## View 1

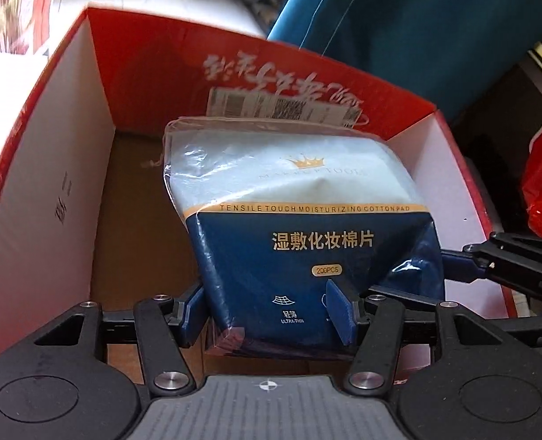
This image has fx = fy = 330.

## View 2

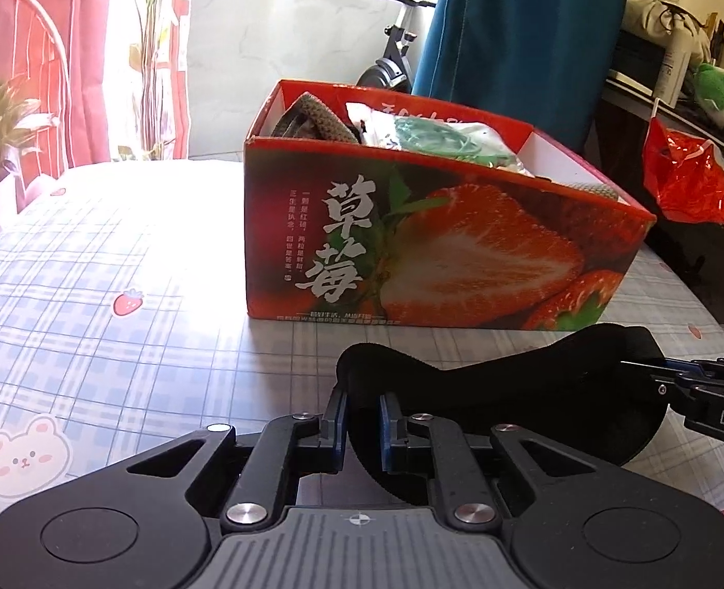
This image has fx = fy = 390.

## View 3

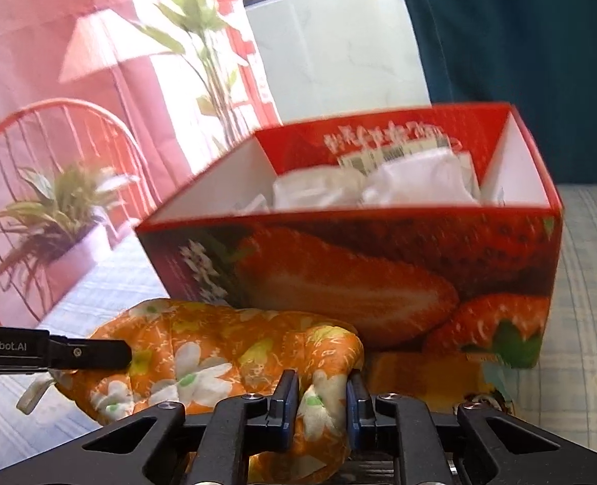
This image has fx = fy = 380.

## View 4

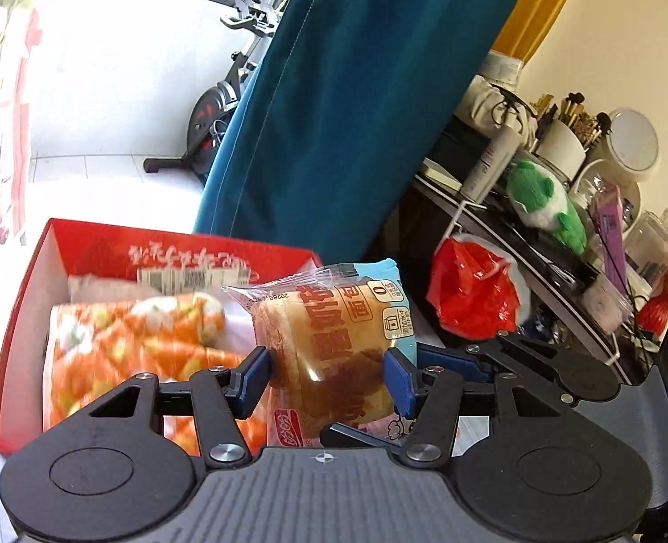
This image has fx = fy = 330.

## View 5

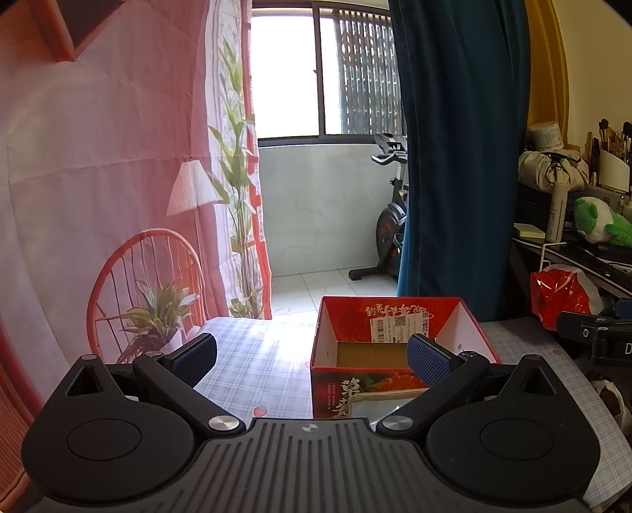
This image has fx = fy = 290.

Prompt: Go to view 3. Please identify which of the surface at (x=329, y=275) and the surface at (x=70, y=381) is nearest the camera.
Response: The surface at (x=70, y=381) is nearer the lens.

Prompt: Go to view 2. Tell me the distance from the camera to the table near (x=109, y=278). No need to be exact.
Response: It's about 11 inches away.

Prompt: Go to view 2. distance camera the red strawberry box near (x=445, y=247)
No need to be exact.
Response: About 9 inches from the camera.

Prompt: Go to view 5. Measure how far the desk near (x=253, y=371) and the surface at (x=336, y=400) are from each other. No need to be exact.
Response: Roughly 9 inches in a straight line.

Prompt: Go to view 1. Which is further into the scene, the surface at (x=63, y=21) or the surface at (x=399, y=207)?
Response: It would be the surface at (x=63, y=21).

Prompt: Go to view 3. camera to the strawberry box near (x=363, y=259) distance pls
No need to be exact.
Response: The strawberry box near (x=363, y=259) sits about 9 inches away.

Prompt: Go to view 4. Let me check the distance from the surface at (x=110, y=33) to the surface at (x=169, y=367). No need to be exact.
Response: I'd say 71 inches.

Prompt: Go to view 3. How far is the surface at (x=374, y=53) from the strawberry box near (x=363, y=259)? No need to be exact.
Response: They're about 76 inches apart.

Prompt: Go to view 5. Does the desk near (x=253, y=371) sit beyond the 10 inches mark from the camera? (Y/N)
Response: Y

